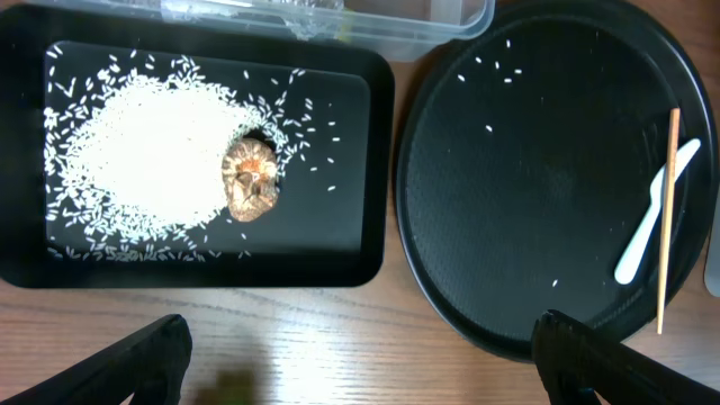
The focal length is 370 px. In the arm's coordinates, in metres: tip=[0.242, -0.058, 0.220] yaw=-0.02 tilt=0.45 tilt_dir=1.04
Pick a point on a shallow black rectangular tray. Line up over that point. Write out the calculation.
Shallow black rectangular tray: at (323, 253)
Spot straight below the gripper: (300, 223)
Gap right in the image ≈ 0.021 m
Gap up in the image ≈ -0.028 m
Image right, in the arm's axes = (cos(yaw), sin(yaw)) = (cos(-0.02), sin(-0.02)) = (1.000, -0.020)
Image up, in the arm's axes = (-sin(yaw), cos(yaw)) = (0.020, 1.000)
Move = gap right × image right + gap up × image up = 0.021 × (1.000, -0.020) + (-0.028) × (0.020, 1.000) = (0.020, -0.028) m
New position = tip + move = (0.242, -0.058) + (0.020, -0.028) = (0.262, -0.086) m
Length of the move = √(0.020² + (-0.028)²) = 0.034 m
Lined up already (within 0.02 m)? 0.034 ≥ 0.02, so no
